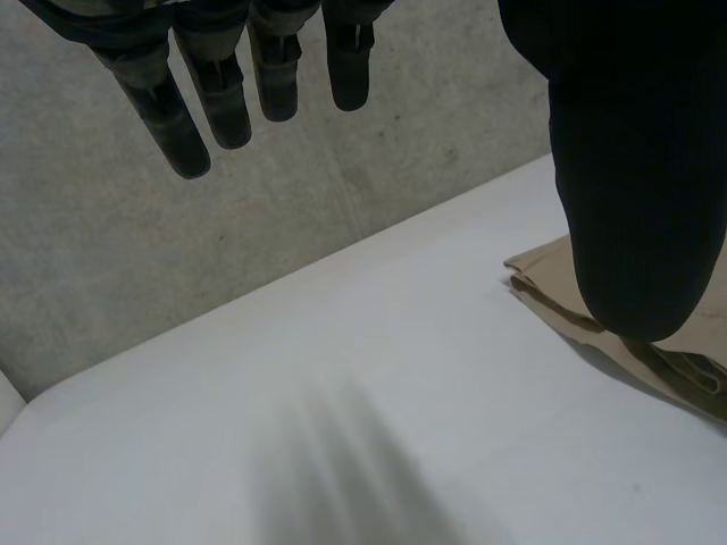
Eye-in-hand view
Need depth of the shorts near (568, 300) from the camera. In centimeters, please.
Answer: 33.8 cm
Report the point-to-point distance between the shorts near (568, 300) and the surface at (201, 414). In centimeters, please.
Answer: 33.5 cm
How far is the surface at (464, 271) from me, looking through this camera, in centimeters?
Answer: 48.7 cm
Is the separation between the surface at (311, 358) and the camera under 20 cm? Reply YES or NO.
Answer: NO
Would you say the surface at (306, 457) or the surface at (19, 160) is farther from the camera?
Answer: the surface at (19, 160)
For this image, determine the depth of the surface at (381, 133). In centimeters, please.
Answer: 74.7 cm
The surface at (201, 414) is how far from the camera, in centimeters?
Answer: 41.3 cm
